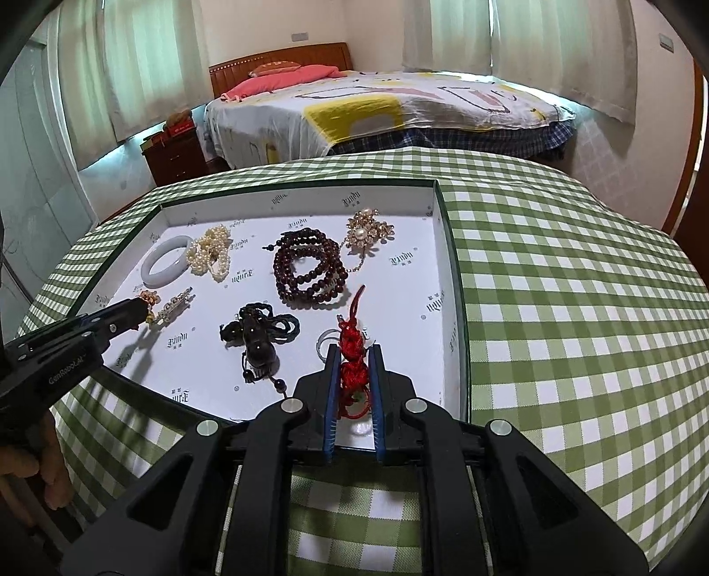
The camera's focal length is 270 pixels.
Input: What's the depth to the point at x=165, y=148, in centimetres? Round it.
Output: ~148 cm
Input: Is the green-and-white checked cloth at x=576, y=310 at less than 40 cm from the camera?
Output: yes
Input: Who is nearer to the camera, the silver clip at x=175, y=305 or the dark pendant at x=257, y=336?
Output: the dark pendant
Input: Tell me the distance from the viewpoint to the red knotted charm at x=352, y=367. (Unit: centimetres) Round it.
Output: ~12 cm
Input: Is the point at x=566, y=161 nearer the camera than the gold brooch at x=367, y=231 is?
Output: no
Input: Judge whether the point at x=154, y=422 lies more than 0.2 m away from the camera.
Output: no
